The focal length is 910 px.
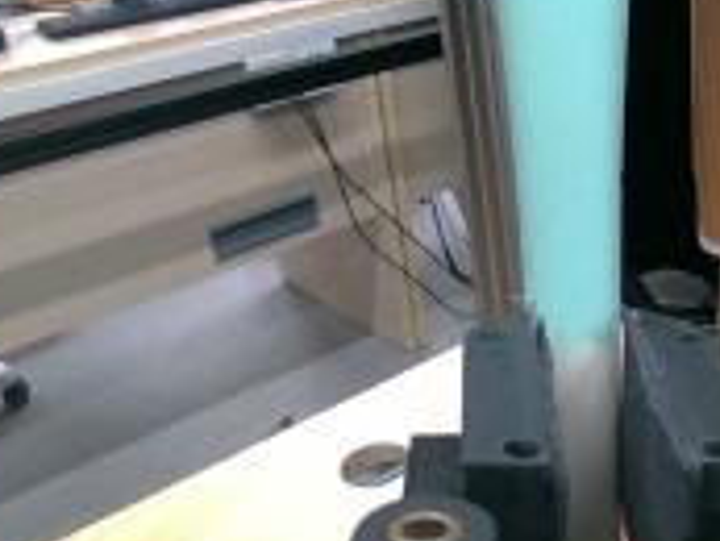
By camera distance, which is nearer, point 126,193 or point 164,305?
point 126,193

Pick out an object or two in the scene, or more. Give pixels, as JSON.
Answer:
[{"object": "spatula", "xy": [563, 89]}]

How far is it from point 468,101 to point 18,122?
1298mm

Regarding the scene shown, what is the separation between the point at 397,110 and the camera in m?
1.708

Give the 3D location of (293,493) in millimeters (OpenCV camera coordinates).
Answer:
(-41, 145, 587)

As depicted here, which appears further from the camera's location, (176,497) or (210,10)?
(210,10)

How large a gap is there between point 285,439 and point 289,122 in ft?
3.459

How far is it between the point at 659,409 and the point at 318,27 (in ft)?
4.944

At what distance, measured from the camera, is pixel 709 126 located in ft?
0.590

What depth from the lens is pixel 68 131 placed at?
1.137 metres

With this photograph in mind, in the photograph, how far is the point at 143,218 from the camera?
5.084 feet

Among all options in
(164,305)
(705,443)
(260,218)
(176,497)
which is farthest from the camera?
(164,305)

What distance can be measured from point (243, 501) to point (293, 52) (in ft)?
3.507

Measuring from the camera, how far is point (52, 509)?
161.6 centimetres

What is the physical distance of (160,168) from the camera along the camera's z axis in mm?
1541

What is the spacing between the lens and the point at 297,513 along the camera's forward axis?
569 millimetres

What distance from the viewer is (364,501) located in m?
0.567

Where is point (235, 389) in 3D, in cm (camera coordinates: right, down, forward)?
(-24.6, 24.4, 187.8)
